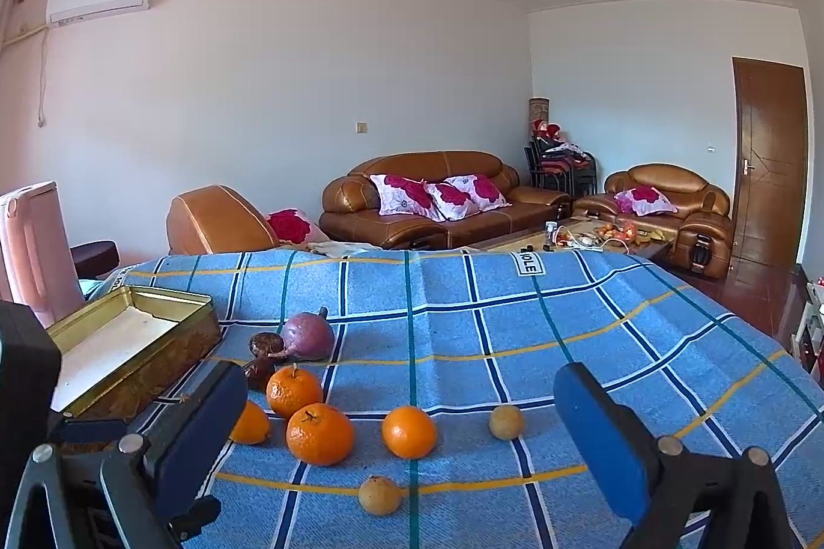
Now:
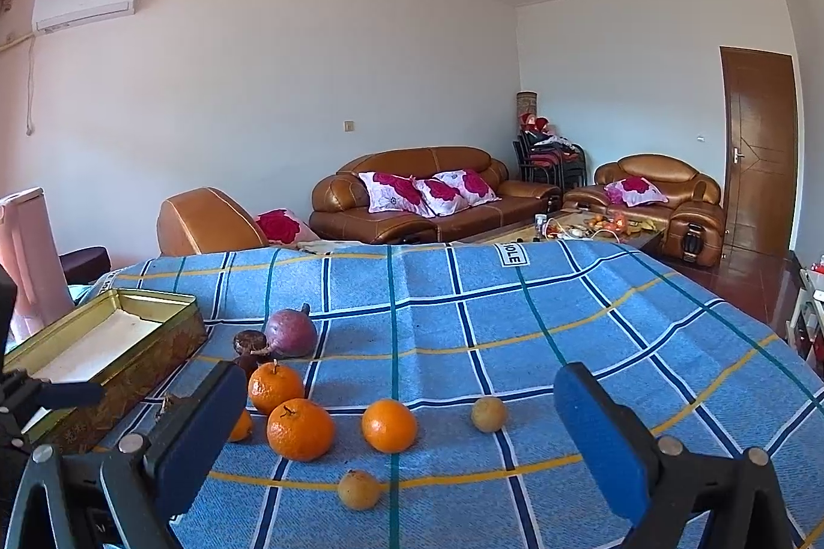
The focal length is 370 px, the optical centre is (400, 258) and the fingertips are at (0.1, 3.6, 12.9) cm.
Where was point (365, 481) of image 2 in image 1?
[385, 486]
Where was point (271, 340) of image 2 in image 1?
[288, 343]
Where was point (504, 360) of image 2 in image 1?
[519, 368]
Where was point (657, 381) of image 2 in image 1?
[668, 393]
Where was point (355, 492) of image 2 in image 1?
[376, 497]
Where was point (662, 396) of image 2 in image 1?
[673, 408]
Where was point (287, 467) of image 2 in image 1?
[306, 471]
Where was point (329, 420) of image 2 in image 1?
[349, 425]
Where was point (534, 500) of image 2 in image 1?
[550, 507]
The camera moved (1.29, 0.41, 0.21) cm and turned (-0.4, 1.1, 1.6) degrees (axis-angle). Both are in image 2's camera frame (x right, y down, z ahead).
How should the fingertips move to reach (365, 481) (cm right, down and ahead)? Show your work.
In image 1: (385, 486)
Lens distortion: too large to triangulate
Estimated depth ~ 19.0 cm
Right of the camera ~ -2.1 cm
Down from the camera ~ 13.2 cm
Offset = (right, down, depth) - fingertips = (-2.1, 13.2, 19.0) - (0.1, 3.6, 12.9) = (-2.2, 9.6, 6.1) cm
If I closed now, would that point be between the fingertips? no
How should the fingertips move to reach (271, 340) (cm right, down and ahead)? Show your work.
In image 1: (288, 343)
Lens distortion: too large to triangulate
Estimated depth ~ 34.1 cm
Right of the camera ~ -12.7 cm
Down from the camera ~ 8.1 cm
Offset = (right, down, depth) - fingertips = (-12.7, 8.1, 34.1) - (0.1, 3.6, 12.9) = (-12.8, 4.5, 21.2) cm
If I closed now, would that point be between the fingertips? no
